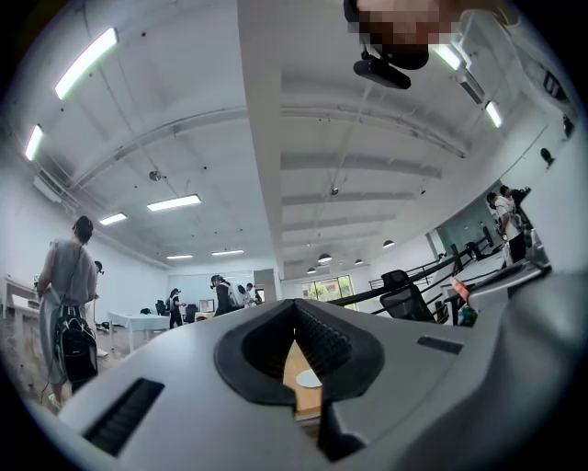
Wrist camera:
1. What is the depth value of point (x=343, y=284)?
Point (x=343, y=284) sits about 723.9cm away.
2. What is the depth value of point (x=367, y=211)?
Point (x=367, y=211) sits about 535.1cm away.
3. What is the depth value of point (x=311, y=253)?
Point (x=311, y=253) sits about 758.2cm away.
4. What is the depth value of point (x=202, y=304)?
Point (x=202, y=304) sits about 481.7cm away.
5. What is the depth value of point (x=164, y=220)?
Point (x=164, y=220) sits about 376.5cm away.
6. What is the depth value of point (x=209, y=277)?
Point (x=209, y=277) sits about 555.0cm away.
